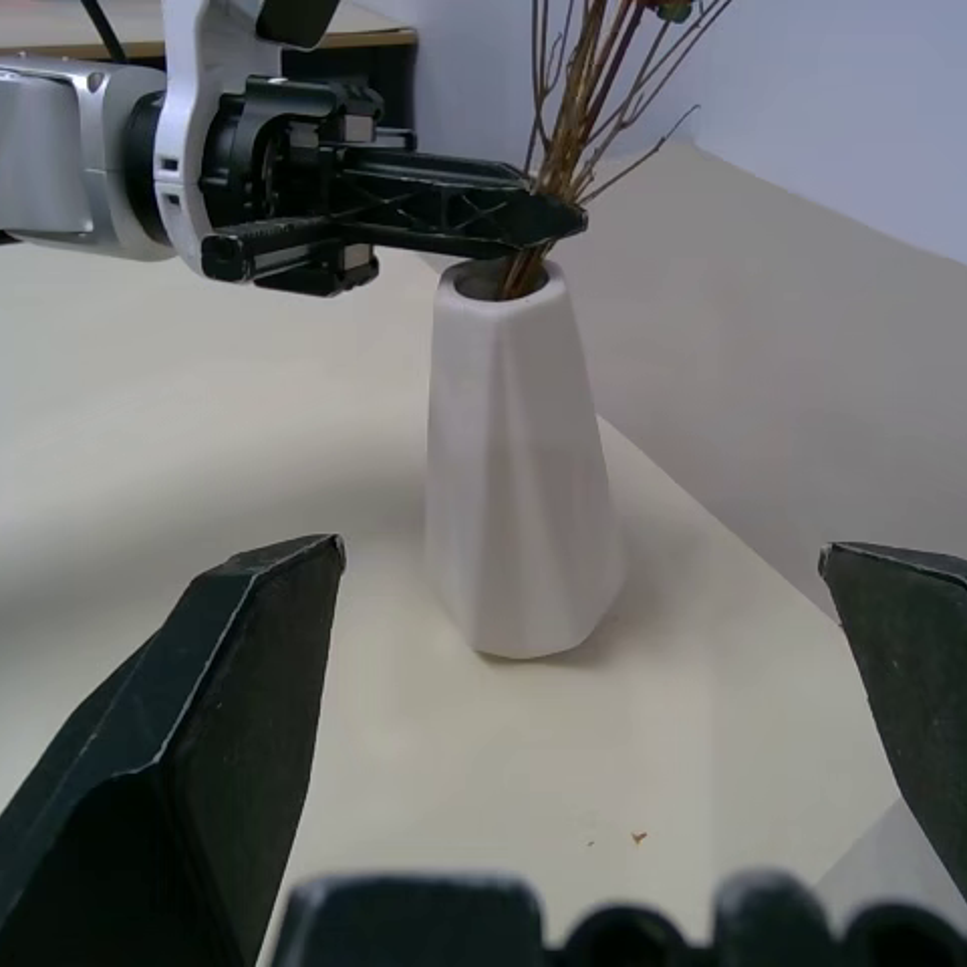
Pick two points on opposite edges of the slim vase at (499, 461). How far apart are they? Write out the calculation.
Real size ≈ 6.4 cm
Edges: (428, 463), (605, 460)
Apparent size = √((605 − 428)² + (463 − 460)²) = 177 px
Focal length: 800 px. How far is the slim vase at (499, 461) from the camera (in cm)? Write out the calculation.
Distance = focal length × real size ÷ apparent size = 800 × 6.4 ÷ 177 = 28.9 cm
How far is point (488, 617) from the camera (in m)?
0.298
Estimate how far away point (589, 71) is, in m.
0.202
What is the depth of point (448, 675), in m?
0.320
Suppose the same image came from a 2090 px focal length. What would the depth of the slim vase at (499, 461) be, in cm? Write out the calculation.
Distance = focal length × real size ÷ apparent size = 2090 × 6.4 ÷ 177 = 75.6 cm
